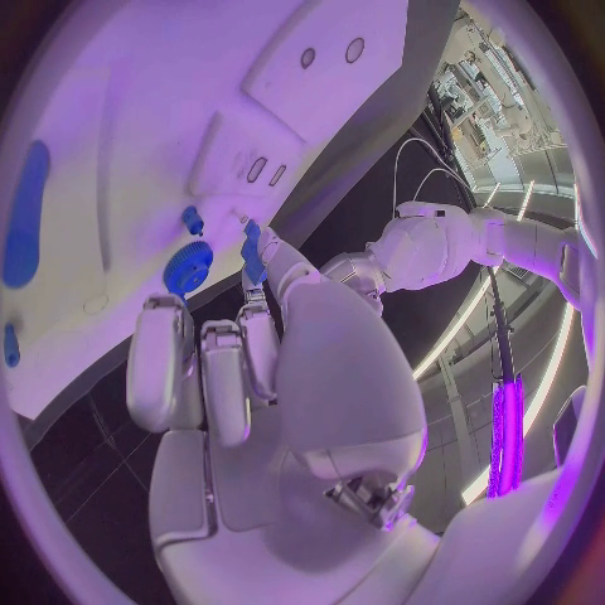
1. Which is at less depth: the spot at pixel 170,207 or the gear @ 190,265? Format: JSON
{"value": "spot at pixel 170,207"}
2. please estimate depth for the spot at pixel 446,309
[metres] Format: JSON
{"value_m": 0.941}
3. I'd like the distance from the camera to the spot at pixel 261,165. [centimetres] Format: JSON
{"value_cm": 13.3}
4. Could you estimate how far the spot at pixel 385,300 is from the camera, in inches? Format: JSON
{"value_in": 37.5}
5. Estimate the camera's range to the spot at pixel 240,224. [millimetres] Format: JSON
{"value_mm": 204}
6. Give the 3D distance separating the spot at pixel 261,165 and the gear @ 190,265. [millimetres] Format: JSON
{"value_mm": 105}
